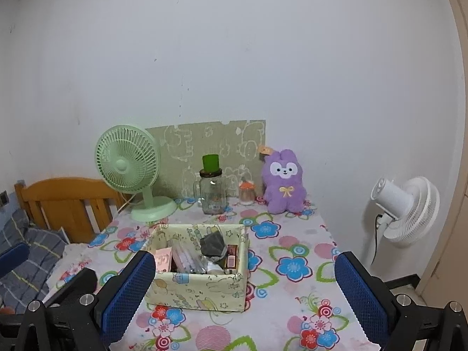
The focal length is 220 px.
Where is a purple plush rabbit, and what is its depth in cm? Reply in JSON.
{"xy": [282, 173], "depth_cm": 68.0}
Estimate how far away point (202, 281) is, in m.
0.31
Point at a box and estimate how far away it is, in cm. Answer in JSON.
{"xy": [211, 292], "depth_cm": 32.0}
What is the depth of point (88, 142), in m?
0.73
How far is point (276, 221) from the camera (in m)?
0.63
